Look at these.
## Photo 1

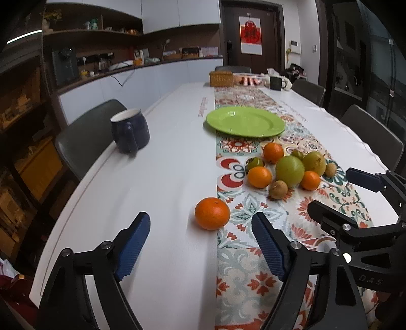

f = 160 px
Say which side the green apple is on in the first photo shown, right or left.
Right
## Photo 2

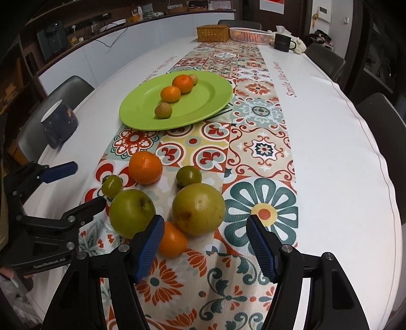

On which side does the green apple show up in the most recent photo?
Left
